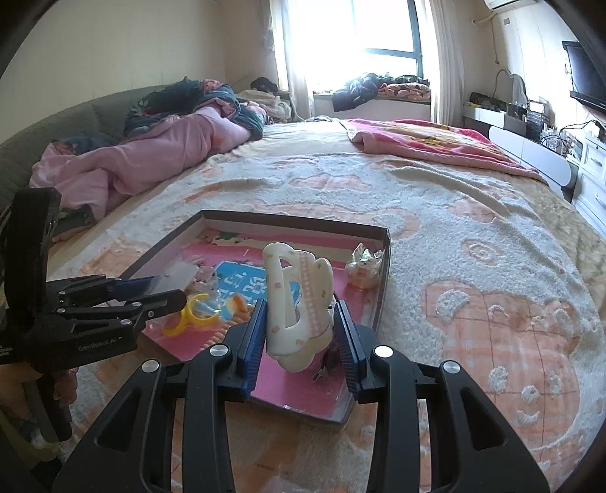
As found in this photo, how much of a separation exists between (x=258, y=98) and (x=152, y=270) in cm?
228.7

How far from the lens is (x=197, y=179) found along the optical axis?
649 millimetres

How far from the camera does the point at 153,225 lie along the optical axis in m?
0.45

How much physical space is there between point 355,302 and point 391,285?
48mm

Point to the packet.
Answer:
[178, 275]

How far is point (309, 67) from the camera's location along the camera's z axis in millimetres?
2064

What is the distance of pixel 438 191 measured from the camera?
0.43m

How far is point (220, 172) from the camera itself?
673 mm

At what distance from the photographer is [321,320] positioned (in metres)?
0.11

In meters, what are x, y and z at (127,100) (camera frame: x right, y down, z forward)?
(-1.219, -1.046, 1.027)

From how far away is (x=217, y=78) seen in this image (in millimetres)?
2122

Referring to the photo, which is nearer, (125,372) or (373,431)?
(373,431)

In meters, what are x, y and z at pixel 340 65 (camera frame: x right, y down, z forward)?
(0.518, -2.373, 2.273)

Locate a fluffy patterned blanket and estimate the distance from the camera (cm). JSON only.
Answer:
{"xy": [454, 235], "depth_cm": 30.1}

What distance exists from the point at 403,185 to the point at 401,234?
0.668ft

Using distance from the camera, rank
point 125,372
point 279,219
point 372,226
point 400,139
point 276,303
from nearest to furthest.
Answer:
point 276,303
point 125,372
point 372,226
point 279,219
point 400,139

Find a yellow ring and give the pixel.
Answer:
(189, 316)

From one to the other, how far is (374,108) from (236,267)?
2.68 m

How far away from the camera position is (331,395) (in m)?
0.15
